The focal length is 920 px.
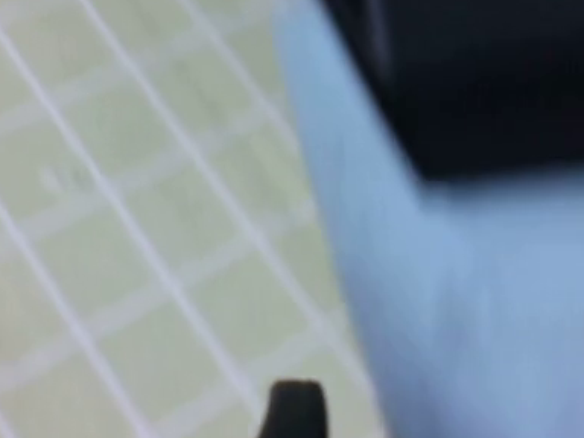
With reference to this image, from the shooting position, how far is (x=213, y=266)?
14.37 inches

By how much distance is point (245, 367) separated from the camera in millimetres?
354

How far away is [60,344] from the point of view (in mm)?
338

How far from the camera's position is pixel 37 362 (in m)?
0.333

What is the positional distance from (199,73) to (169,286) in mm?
100

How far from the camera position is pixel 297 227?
0.382 metres

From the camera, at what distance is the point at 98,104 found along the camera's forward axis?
38.0 cm

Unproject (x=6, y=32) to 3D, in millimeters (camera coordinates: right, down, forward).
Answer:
(-121, -80, 385)

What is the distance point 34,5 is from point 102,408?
178mm

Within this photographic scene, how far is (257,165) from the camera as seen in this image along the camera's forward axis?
0.388 meters

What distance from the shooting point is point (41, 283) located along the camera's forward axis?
34.5 centimetres

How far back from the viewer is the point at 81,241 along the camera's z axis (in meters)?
0.355

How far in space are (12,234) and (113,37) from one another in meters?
0.102

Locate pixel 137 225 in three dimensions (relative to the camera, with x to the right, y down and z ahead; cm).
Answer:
(-6.2, 0.3, 36.3)

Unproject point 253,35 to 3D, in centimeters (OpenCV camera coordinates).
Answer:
(-1.8, -8.3, 41.4)

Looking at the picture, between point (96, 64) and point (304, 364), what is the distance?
0.504ft

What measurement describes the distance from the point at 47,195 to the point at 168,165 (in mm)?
51
